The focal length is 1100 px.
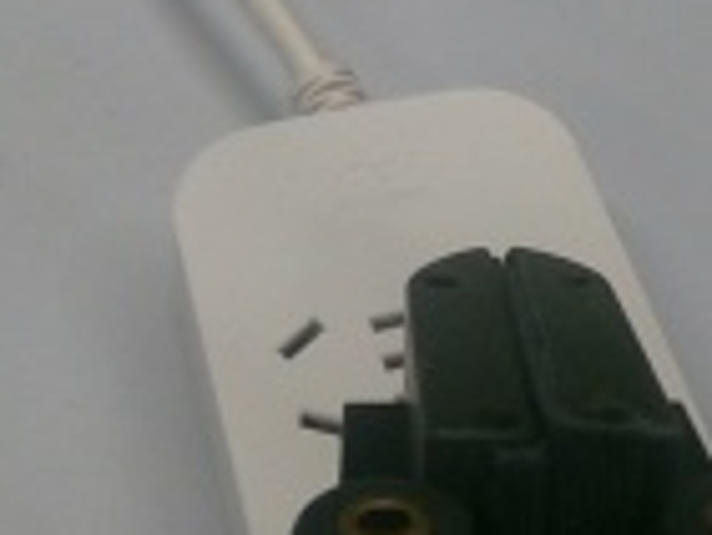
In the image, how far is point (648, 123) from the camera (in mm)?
220

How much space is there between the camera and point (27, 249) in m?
0.195

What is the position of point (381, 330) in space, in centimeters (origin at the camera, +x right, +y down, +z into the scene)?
(0.4, 0.9, 15.8)

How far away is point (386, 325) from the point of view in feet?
0.521

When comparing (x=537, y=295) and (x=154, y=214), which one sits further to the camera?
(x=154, y=214)

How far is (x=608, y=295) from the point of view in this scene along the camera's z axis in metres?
0.097

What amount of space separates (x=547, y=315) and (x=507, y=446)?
19mm

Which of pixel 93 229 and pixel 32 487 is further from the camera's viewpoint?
pixel 93 229

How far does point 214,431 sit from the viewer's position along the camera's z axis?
6.22 inches

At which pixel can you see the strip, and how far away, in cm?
(396,204), 16.8 cm

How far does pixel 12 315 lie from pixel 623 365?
13.0cm

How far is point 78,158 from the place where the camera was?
0.671 feet

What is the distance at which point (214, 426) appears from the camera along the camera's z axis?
0.157m

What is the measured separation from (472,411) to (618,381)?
12 millimetres

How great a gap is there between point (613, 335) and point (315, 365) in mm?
70

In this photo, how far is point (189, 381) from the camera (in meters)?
0.185

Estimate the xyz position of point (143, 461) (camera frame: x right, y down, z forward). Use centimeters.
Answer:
(-3.4, 3.1, 17.8)

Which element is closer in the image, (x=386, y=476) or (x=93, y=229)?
(x=386, y=476)
